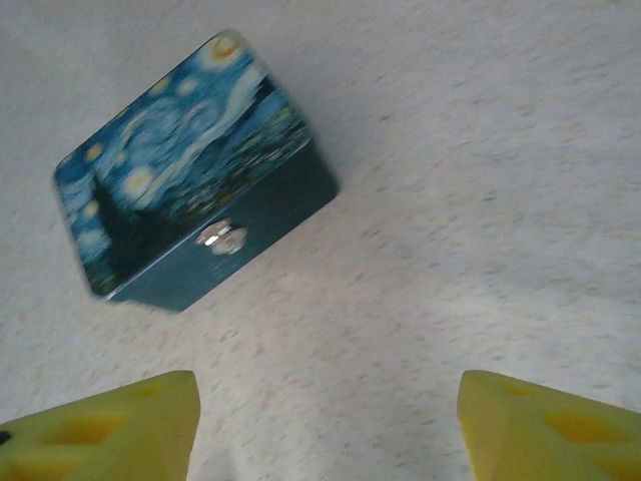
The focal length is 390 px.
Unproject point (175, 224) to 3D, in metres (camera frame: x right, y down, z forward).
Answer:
(-0.090, -0.012, 0.240)

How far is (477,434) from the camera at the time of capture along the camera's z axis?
3.33 inches

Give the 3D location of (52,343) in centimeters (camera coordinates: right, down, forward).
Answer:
(-23.5, 8.6, 33.8)

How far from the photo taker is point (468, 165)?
27.4 cm

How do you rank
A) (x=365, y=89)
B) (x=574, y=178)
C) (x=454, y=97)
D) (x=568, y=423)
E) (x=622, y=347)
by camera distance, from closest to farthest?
(x=568, y=423), (x=622, y=347), (x=574, y=178), (x=454, y=97), (x=365, y=89)

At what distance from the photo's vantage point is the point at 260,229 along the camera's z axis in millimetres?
273

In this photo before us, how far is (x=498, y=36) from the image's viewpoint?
29.9 cm

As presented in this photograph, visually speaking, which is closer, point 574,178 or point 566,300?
point 566,300

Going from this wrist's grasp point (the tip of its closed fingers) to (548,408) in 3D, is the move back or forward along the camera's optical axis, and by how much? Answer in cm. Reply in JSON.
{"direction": "back", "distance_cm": 2.2}

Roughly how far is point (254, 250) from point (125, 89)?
26.5cm

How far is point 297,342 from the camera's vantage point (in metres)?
0.27

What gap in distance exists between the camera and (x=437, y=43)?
314mm

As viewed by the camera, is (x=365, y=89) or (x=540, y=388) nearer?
(x=540, y=388)

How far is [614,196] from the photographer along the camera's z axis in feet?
0.79

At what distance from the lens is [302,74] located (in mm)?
346

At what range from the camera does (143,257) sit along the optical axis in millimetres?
240

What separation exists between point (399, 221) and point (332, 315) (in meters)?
0.08

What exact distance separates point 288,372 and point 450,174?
177 millimetres

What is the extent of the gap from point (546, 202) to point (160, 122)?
0.866 ft

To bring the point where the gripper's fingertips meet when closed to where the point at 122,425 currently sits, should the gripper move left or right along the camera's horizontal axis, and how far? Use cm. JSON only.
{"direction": "left", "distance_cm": 3.6}

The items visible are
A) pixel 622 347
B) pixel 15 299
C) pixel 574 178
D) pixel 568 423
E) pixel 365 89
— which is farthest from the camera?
pixel 15 299

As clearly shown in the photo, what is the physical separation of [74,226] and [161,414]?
0.24m

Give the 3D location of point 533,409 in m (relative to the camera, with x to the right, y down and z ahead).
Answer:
(0.038, 0.030, 0.070)

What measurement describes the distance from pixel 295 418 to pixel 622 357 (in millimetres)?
194

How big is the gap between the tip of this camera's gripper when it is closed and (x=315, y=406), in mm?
176

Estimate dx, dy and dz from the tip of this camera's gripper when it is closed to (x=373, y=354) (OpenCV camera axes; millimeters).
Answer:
(32, 36, 161)

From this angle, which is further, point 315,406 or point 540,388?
point 315,406
